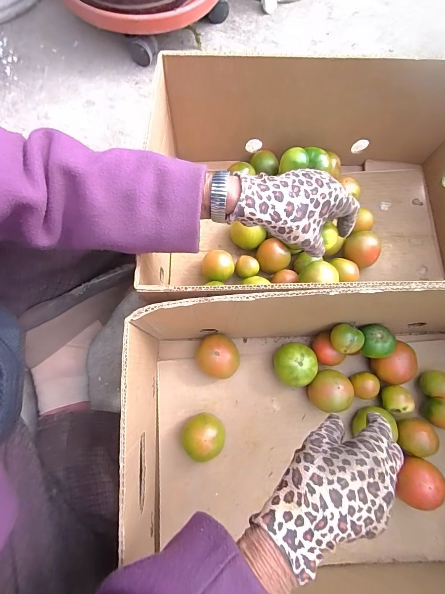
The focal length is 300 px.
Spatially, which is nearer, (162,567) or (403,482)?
(162,567)

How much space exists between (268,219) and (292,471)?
0.715 feet

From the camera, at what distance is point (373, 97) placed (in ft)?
1.511

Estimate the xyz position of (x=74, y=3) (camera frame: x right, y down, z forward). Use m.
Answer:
(-0.296, -0.589, 0.598)

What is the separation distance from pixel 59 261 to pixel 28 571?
0.359 meters

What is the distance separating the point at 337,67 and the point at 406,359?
0.434 m

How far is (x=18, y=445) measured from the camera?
376mm

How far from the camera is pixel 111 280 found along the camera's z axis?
1.530 feet

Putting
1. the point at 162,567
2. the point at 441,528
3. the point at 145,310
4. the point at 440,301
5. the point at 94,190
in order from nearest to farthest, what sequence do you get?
1. the point at 162,567
2. the point at 94,190
3. the point at 145,310
4. the point at 440,301
5. the point at 441,528

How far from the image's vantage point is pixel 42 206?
250mm

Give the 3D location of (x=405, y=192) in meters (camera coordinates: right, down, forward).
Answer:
(0.352, -0.200, 0.571)

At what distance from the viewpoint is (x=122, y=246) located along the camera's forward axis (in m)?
0.289

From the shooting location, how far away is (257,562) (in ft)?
0.689

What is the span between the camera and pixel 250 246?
519mm

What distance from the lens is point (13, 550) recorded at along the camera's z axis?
320mm

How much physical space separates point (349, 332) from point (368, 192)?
1.060 ft

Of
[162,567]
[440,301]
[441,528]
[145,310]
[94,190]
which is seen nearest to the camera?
[162,567]

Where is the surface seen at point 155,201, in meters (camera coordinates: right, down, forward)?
(-0.061, -0.086, 0.269)

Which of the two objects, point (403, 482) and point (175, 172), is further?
point (403, 482)

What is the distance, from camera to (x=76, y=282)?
1.515 feet

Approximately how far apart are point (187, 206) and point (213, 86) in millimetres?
302

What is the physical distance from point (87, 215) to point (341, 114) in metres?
0.444

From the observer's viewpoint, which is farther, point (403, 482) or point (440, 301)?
point (403, 482)
